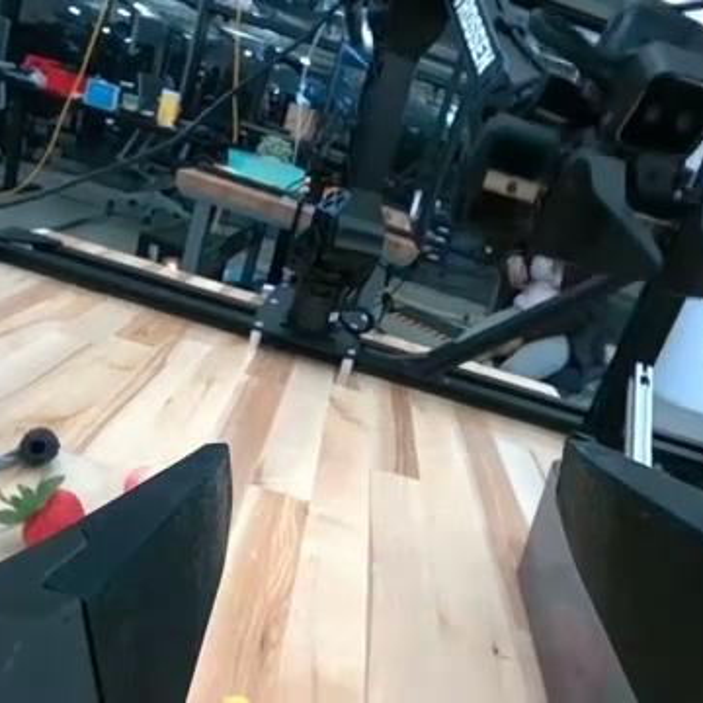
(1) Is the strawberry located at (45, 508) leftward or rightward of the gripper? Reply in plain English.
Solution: I'm going with left.
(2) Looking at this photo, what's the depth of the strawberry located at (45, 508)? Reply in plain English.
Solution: Estimated at 0.328m.
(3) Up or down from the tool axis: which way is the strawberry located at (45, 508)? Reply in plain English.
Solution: Move down.
